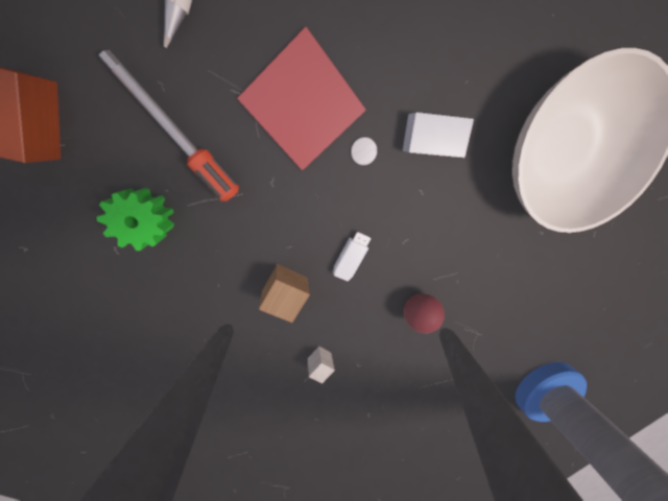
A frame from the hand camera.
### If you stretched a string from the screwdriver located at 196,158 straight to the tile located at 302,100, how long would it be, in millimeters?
about 91 mm

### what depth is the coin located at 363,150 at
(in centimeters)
about 24.0 cm

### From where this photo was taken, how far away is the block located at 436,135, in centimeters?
about 23.1 cm

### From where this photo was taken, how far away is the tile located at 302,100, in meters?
about 0.219 m

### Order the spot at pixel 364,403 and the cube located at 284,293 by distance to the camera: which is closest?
the cube located at 284,293

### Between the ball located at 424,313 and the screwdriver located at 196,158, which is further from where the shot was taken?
the ball

